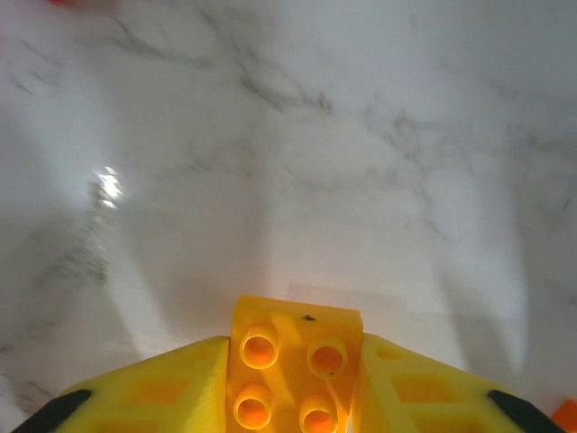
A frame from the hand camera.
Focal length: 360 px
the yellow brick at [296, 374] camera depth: 8.5 cm.
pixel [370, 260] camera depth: 11.0 cm.
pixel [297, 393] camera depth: 8.6 cm.
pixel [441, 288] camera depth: 10.9 cm.
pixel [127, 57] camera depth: 11.0 cm.
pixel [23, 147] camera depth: 11.5 cm.
